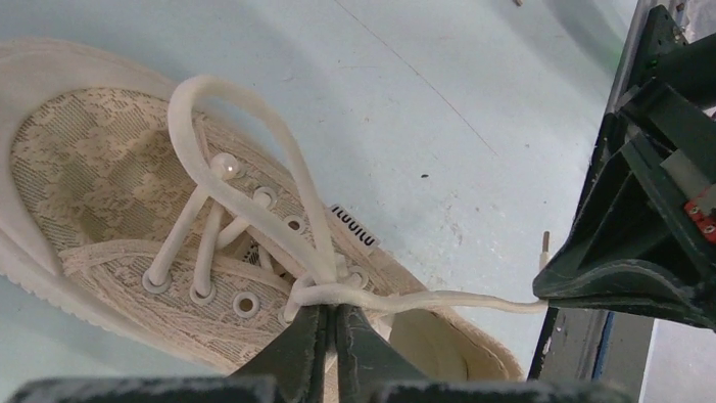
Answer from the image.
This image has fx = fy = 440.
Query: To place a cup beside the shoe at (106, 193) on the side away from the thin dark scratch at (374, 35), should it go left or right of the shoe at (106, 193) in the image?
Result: left
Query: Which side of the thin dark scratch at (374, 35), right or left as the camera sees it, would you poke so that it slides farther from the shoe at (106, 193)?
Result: left
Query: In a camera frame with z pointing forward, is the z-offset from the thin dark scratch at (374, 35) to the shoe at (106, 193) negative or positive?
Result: negative
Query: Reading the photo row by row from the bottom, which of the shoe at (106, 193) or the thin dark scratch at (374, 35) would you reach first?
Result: the shoe
